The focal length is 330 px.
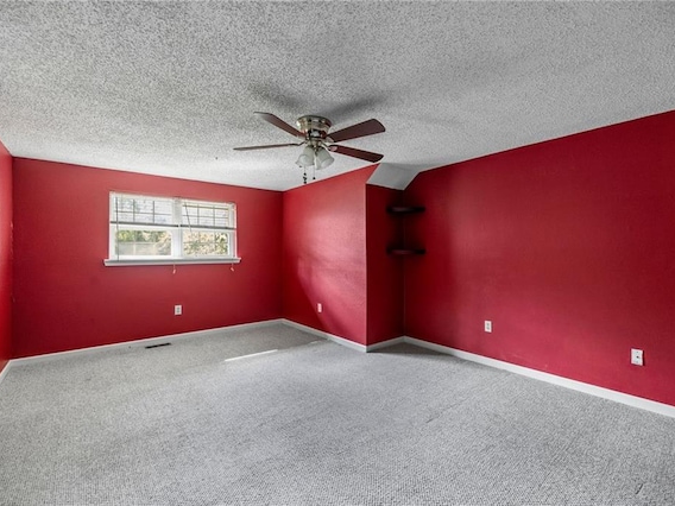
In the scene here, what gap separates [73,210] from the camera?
4035mm

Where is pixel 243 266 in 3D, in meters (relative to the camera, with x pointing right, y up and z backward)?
(-1.46, -0.21, -5.28)

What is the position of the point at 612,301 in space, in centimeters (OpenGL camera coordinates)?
(225, -39, -261)

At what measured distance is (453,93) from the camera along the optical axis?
6.91ft

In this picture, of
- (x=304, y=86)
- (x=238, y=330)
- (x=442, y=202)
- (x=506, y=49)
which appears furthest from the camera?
(x=238, y=330)

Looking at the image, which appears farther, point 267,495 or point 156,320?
point 156,320

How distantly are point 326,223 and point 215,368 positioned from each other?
7.57 feet

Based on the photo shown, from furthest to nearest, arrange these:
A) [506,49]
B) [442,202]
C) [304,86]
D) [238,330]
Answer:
1. [238,330]
2. [442,202]
3. [304,86]
4. [506,49]

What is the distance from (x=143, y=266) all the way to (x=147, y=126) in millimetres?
2291

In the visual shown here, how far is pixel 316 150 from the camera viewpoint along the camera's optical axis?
2597 mm

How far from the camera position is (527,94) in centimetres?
210

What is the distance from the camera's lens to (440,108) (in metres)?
2.34

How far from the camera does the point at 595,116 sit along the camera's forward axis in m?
2.44

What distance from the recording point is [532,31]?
1.49m

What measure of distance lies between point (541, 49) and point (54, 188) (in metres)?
4.81

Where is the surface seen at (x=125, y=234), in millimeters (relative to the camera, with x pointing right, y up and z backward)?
(-2702, 237, -4413)

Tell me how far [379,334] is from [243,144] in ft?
8.81

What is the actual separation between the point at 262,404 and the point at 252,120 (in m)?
2.23

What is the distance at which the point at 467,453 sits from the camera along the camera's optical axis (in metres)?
1.97

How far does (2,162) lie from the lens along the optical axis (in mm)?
3308

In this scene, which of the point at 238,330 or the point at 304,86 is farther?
the point at 238,330

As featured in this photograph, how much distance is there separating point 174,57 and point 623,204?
328 centimetres

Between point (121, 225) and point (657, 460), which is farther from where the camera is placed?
point (121, 225)
